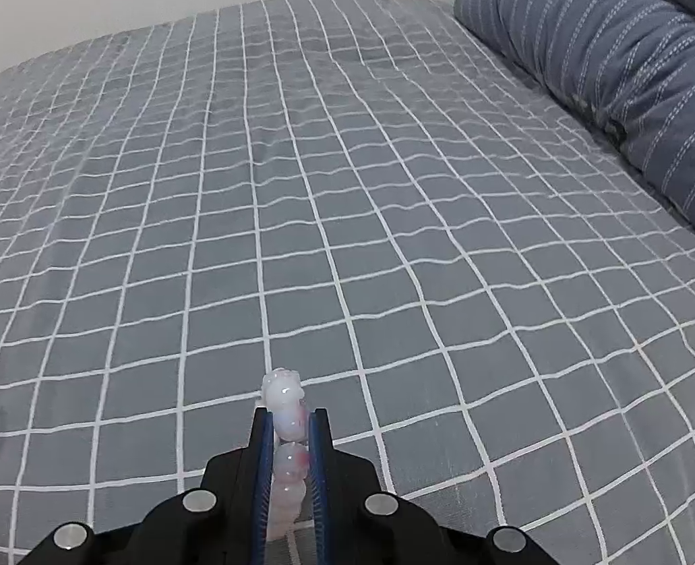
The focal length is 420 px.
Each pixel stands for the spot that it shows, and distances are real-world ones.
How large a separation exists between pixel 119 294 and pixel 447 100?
0.47 m

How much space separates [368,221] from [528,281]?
0.424 ft

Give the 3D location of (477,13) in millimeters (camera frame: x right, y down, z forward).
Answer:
(261, -510, 643)

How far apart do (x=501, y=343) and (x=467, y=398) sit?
46mm

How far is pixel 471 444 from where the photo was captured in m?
0.19

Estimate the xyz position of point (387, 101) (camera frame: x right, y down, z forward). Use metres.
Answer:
(0.057, -0.234, 0.503)

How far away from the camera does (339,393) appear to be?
20.7cm

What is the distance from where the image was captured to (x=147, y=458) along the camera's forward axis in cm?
17.4

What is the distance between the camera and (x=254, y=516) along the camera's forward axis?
68 mm

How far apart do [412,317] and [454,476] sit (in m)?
0.10

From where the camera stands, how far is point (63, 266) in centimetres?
27.7

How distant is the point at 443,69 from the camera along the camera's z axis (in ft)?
1.98

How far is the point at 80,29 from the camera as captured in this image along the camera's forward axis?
0.67 meters

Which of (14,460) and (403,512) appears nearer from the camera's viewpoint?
(403,512)

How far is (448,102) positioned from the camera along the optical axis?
51.2 cm

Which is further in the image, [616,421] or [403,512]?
[616,421]

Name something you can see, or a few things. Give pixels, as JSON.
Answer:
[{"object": "pink-white bead bracelet", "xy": [286, 460]}]

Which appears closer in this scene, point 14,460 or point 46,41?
point 14,460
